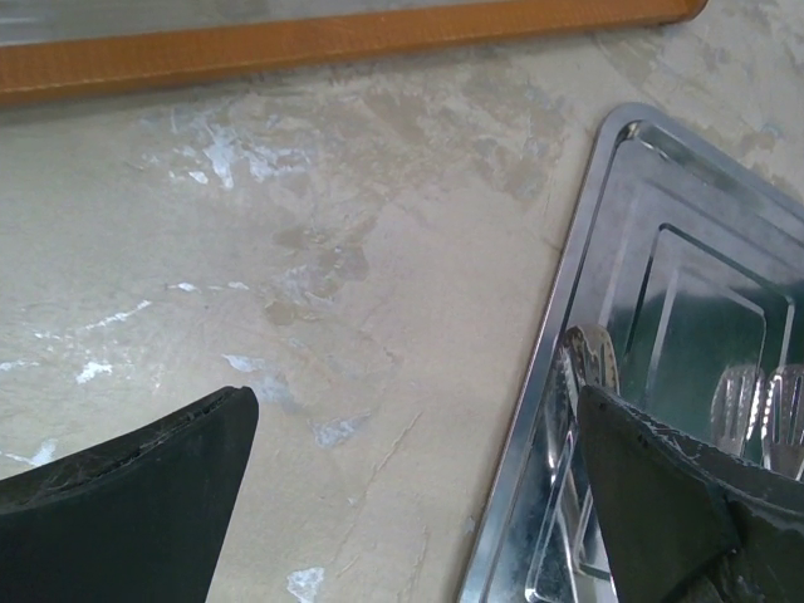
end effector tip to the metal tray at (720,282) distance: 11.7 inches
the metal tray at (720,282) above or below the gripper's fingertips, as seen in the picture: above
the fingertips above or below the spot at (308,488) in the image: above
